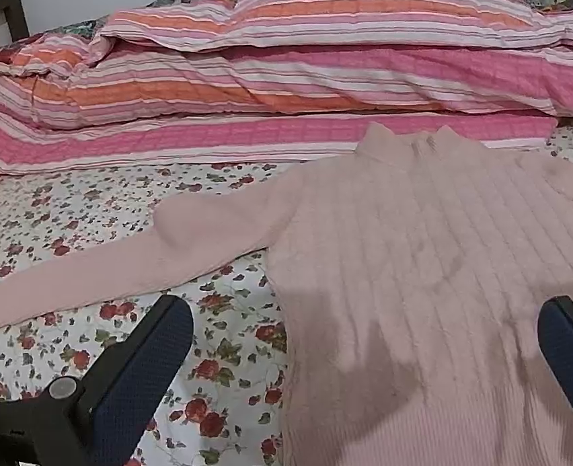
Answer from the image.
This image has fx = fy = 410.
Camera distance of the surface at (525, 229)?
Answer:
About 39.0 cm from the camera.
how far is the surface at (525, 229) from the surface at (522, 393) in real life
Answer:
Roughly 19.6 cm.
What's the z-distance of the surface at (522, 393) from the camera?
Answer:
Roughly 26.6 cm.
What distance is the surface at (126, 152) from the camera at?
Answer:
I'd estimate 65.0 cm.
Between the surface at (189, 395) and the surface at (549, 5), what's the distance?
Answer:
Estimated: 80.1 cm.
distance camera the surface at (23, 216)
Answer:
The surface at (23, 216) sits about 56.2 cm away.
Can you measure the surface at (126, 152) to the surface at (23, 216)?
Answer:
About 20.8 cm.
So is the surface at (549, 5) further from the camera than 100 cm, would you say?
Answer:
no
